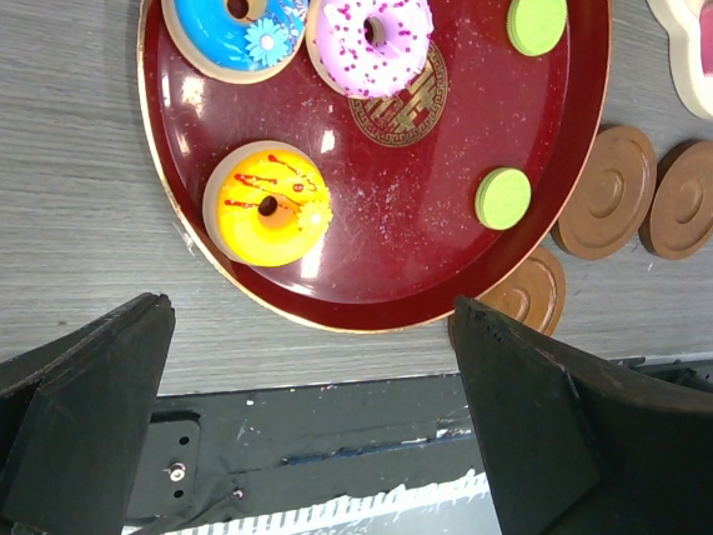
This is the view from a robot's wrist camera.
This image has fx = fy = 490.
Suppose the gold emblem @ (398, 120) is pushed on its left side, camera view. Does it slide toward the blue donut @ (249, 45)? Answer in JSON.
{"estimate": "no"}
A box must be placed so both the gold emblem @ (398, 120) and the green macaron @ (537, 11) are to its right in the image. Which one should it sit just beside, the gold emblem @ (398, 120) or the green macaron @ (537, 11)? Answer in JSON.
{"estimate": "the gold emblem"}
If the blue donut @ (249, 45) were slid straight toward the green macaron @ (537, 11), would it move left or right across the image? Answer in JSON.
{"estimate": "right"}
